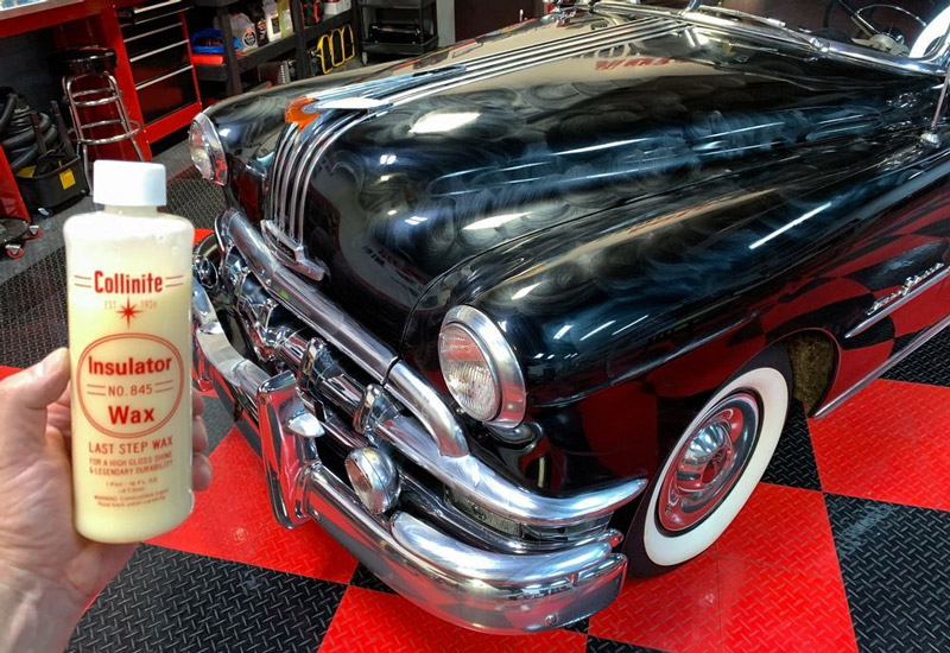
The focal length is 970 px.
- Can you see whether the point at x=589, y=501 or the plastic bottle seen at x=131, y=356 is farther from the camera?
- The point at x=589, y=501.
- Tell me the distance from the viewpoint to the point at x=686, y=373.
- Approx. 66.2 centimetres.
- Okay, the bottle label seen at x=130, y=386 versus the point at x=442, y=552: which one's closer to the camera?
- The bottle label seen at x=130, y=386.
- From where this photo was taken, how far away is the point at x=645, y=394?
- Approx. 64.5 centimetres.
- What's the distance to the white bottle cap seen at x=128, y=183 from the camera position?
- Approx. 44.4 centimetres.
